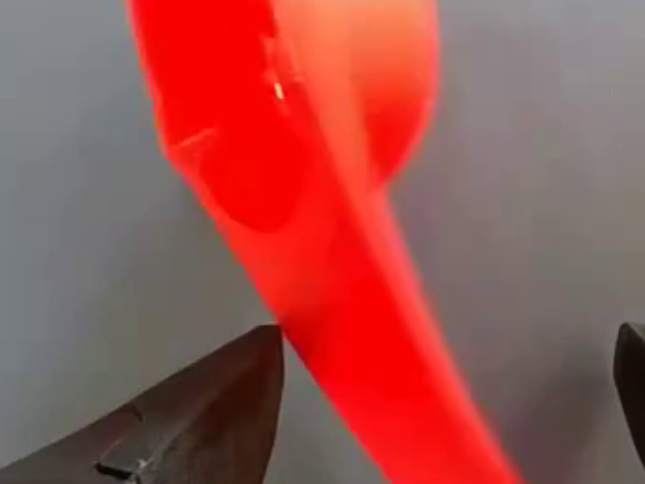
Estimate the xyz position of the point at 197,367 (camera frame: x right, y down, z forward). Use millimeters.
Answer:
(-17, 18, 89)

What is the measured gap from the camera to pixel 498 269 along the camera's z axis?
4.85 inches

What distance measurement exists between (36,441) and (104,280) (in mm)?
35

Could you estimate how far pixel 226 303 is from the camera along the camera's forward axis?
5.22 inches

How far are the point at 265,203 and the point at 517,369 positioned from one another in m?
0.062

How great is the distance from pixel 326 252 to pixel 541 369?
0.183 ft

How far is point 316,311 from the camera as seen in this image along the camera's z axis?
0.094 meters

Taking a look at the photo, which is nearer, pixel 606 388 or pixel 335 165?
pixel 335 165

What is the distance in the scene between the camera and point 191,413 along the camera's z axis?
0.074m

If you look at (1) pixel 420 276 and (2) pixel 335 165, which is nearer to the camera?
(2) pixel 335 165

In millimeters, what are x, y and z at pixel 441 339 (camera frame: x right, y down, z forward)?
(24, 20, 122)

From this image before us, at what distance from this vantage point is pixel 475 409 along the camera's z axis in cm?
11.7

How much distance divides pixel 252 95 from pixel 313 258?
2.4 centimetres

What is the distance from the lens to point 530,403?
0.115m

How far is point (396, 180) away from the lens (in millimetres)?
131

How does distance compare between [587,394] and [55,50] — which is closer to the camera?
[587,394]

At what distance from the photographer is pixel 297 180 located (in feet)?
0.285
